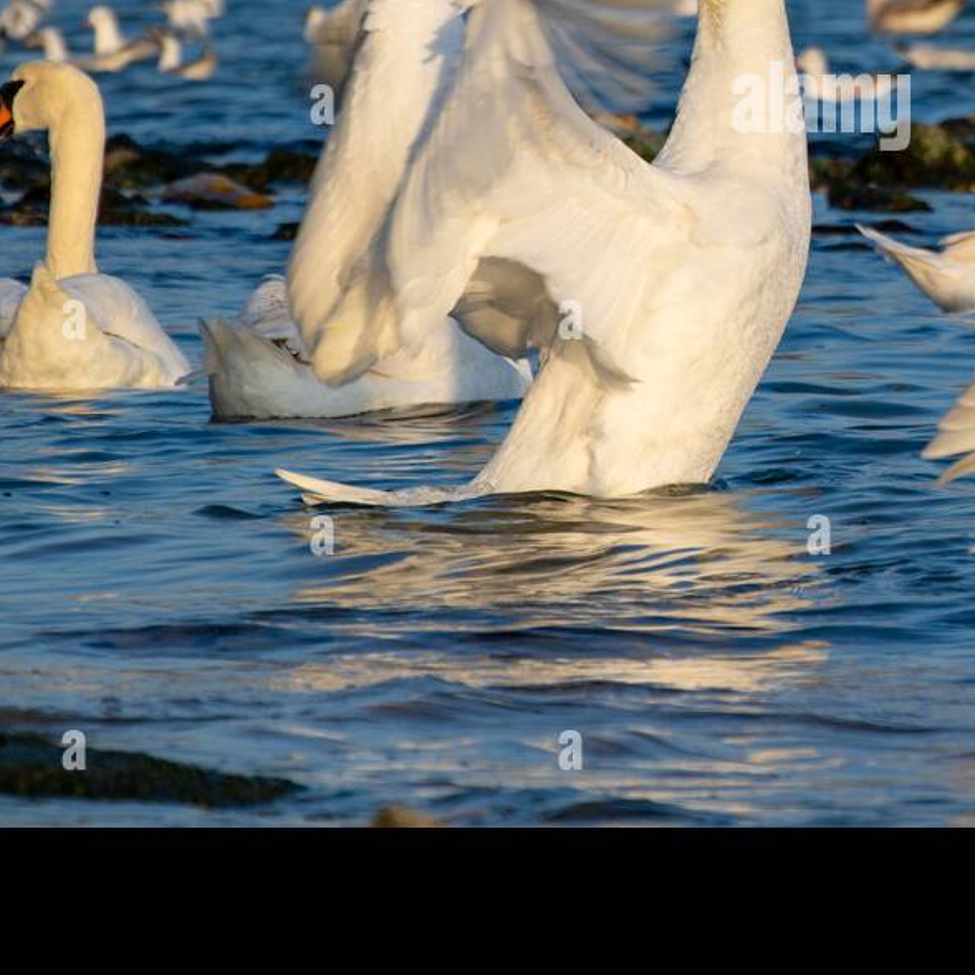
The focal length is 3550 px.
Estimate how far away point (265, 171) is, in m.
13.375
